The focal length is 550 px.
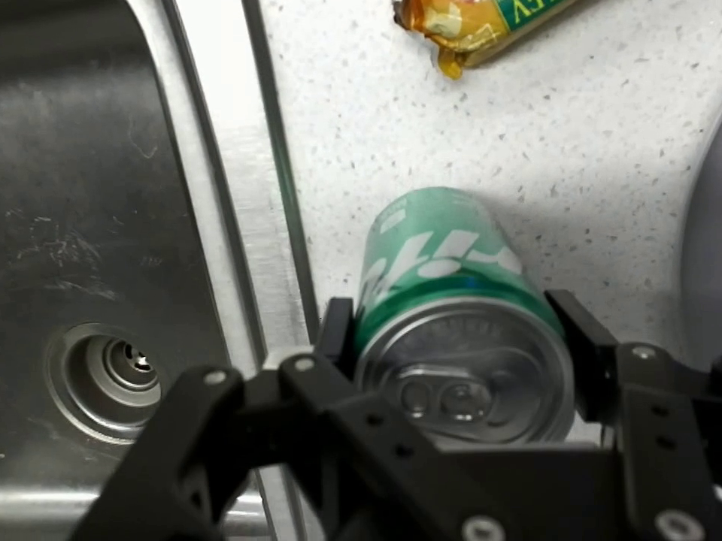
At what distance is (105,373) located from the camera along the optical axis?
0.489m

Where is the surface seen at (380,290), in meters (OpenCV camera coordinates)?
(0.005, 0.005, 0.149)

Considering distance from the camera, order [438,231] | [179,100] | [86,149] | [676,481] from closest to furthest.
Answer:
[676,481] → [438,231] → [179,100] → [86,149]

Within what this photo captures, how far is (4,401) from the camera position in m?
0.477

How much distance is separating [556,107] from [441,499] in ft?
0.583

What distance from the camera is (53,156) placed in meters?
0.385

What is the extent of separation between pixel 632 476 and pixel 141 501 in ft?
0.236

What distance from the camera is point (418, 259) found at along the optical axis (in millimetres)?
151

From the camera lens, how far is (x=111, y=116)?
1.200 ft

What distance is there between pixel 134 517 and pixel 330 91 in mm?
179

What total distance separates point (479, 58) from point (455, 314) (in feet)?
0.367

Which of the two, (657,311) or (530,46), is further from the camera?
(657,311)

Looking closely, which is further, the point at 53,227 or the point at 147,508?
the point at 53,227

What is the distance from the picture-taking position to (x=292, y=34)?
0.703 feet

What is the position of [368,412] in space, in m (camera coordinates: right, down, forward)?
(0.001, 0.025, 0.096)

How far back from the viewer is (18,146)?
1.264 ft

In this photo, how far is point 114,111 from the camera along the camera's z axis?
0.364 meters

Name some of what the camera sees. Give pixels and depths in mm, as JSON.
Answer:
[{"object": "can", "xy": [442, 259], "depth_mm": 147}]
